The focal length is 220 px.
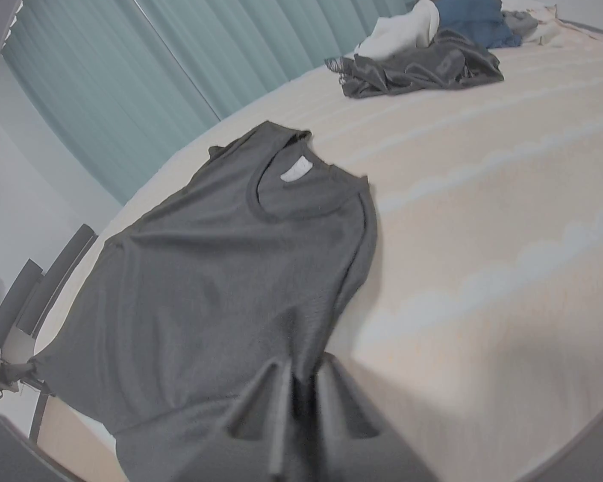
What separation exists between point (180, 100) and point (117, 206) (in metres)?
1.634

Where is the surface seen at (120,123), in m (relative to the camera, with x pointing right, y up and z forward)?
(-1.636, 1.072, 1.508)

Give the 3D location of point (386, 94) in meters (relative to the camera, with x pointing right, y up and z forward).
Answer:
(0.122, 0.210, 0.273)

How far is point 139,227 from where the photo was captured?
1.356 feet

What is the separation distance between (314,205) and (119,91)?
2263mm

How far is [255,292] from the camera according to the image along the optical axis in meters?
0.161

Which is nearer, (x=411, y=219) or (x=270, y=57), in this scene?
(x=411, y=219)

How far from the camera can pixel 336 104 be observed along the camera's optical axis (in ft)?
1.108

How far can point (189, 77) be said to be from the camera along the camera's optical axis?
4.224 feet

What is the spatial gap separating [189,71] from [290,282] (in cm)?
185.3

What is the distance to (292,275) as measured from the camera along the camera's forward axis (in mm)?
153

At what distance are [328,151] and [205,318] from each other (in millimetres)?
201

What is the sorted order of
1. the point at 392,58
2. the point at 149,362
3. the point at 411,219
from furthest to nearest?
the point at 392,58 > the point at 149,362 > the point at 411,219

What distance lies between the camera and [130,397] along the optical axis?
13.8 cm

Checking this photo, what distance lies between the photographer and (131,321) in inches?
8.48

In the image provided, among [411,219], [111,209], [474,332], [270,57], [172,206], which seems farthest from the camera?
[111,209]

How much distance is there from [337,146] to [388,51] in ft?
0.729

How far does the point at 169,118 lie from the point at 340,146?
1.916 m

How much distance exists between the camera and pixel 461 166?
12.8 cm

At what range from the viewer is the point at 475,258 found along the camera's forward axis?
0.289 feet

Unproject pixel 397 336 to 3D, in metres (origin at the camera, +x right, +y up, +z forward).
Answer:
(0.041, -0.040, 0.085)

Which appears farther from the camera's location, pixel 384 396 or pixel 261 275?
pixel 261 275
